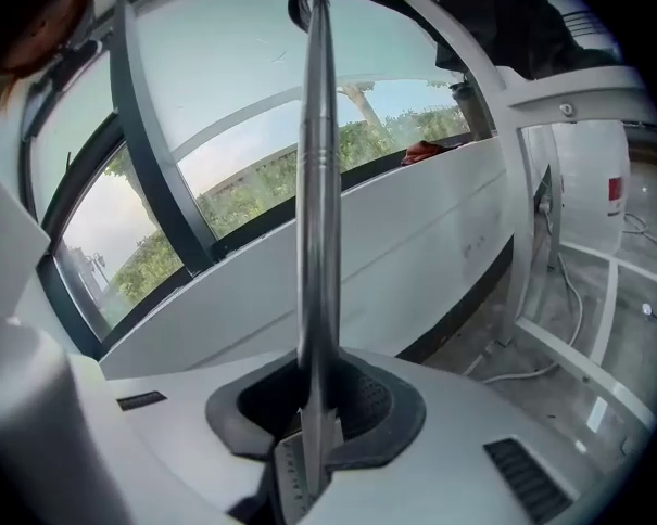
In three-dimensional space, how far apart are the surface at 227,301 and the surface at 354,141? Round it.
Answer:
Around 0.63 m.
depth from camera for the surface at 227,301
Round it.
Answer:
Around 0.17 m.
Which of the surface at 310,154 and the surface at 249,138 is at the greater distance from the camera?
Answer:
The surface at 249,138.
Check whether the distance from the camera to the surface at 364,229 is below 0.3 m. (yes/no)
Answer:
Yes.
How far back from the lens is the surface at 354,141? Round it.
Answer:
Around 0.51 m.
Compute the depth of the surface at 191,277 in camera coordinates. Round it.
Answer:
Around 0.39 m.
